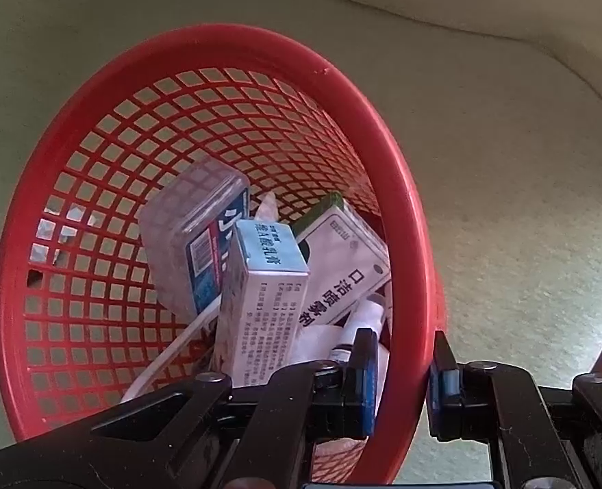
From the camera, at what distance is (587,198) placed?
29.6 cm

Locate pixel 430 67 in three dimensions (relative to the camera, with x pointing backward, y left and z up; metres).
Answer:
(-0.341, -0.090, 0.127)

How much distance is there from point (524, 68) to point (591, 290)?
0.16 meters

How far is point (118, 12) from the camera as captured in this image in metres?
0.42

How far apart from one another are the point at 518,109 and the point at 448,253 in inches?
4.44

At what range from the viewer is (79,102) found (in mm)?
168

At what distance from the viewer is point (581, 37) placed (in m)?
0.28

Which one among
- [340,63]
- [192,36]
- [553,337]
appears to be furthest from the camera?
[340,63]

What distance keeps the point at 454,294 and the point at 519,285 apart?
4.2 centimetres

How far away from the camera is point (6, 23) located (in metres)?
0.39

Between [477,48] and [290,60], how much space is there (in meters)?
0.26

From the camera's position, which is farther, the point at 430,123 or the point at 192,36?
the point at 430,123

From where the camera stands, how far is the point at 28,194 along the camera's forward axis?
0.18m

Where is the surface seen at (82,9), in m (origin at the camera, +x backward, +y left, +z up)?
(-0.416, 0.217, 0.214)

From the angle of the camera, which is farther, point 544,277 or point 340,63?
point 340,63

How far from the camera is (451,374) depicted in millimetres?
96

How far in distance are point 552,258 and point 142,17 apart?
39.1cm

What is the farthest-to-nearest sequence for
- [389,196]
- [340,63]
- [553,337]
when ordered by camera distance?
1. [340,63]
2. [553,337]
3. [389,196]

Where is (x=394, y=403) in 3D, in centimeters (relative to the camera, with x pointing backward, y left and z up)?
(-10.8, -2.0, -3.6)

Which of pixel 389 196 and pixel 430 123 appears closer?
pixel 389 196

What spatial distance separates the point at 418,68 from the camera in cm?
34.4

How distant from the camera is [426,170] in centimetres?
32.5

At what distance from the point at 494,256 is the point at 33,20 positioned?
45.1 centimetres
